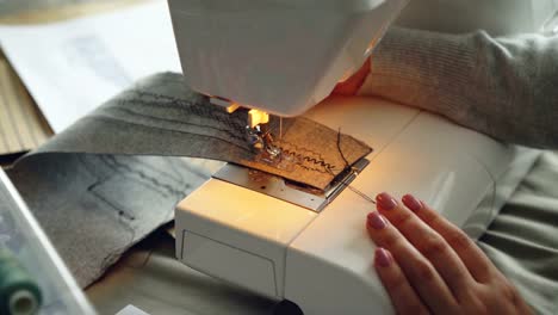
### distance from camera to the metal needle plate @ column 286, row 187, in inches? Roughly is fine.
26 inches

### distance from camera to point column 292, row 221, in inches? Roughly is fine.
25 inches

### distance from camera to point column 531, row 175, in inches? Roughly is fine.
31 inches

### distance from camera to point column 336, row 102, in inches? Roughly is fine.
29 inches

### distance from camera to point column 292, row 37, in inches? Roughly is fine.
22 inches

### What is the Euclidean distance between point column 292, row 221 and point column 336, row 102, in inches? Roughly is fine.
6 inches

